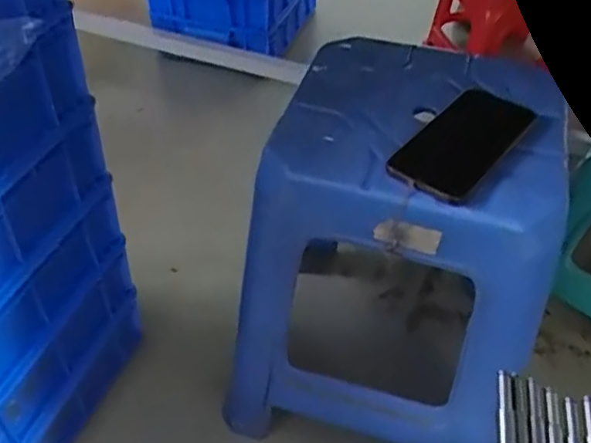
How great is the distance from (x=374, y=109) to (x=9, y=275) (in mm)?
379

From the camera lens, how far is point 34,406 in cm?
68.2

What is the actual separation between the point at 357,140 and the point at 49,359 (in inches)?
16.36

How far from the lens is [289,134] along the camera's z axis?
56.0 centimetres

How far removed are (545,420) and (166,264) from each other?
0.764 metres

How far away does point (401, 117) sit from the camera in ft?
1.954

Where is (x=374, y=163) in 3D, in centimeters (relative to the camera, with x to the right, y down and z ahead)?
(7.1, -5.2, 54.5)

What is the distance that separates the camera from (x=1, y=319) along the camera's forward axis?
0.577 meters

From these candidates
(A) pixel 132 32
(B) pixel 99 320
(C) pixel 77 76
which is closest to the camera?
(C) pixel 77 76

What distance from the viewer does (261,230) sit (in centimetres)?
59.4

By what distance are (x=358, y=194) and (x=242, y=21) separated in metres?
0.781

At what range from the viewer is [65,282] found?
25.51 inches

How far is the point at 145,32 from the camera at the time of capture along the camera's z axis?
3.661 feet

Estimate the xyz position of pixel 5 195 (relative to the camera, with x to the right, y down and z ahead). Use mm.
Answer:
(-250, -22, 526)

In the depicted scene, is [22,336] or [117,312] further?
[117,312]

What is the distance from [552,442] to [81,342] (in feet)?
1.938

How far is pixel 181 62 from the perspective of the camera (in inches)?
46.36

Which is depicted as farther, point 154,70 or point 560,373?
point 154,70

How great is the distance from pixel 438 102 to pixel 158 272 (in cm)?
53.5

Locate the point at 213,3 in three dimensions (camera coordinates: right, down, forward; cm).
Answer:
(-16.0, -42.6, 118.9)

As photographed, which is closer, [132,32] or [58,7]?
[58,7]

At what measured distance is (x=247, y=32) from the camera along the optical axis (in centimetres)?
117.4

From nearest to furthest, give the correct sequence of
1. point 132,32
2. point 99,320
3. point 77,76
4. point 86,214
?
1. point 77,76
2. point 86,214
3. point 99,320
4. point 132,32
